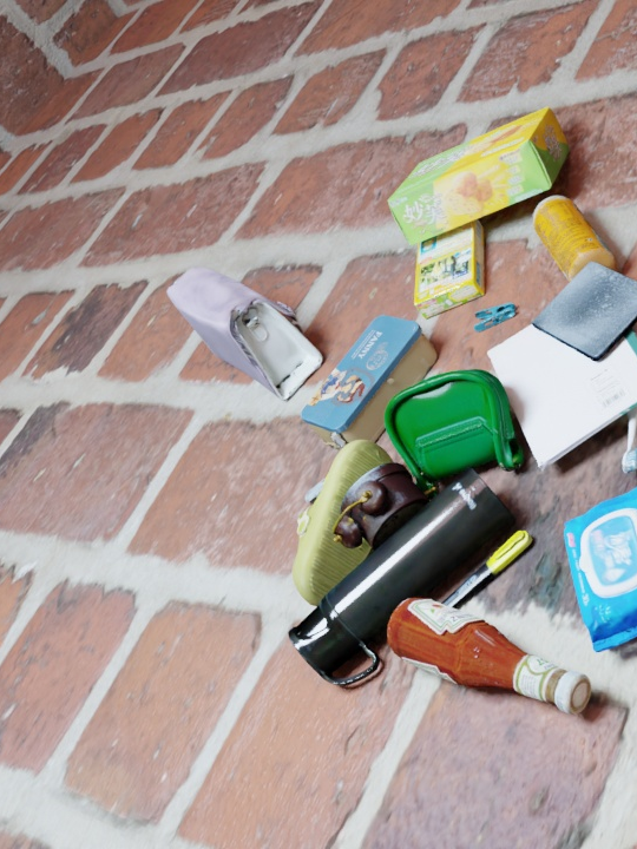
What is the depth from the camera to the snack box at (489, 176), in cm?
140.9
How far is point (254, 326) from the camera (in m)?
1.40
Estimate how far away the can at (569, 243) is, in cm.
126.1
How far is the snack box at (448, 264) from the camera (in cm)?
138.9
